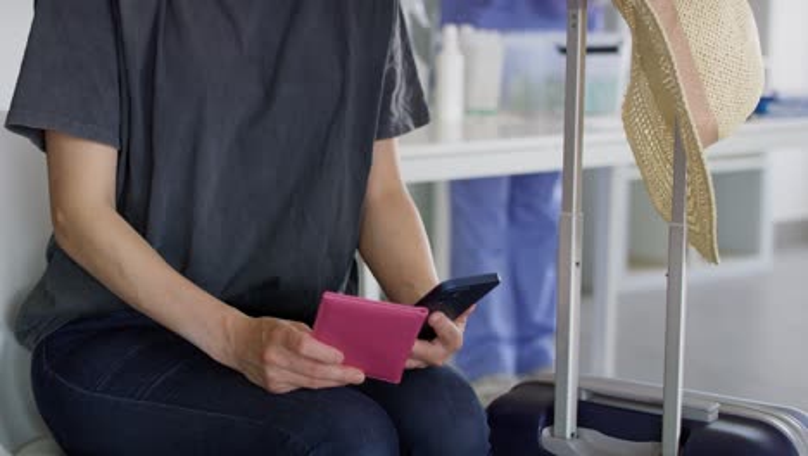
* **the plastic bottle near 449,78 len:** 0.18 meters
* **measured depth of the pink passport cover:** 2.13 meters
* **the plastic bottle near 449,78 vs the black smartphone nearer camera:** the black smartphone
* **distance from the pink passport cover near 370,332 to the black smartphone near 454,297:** 0.12 meters
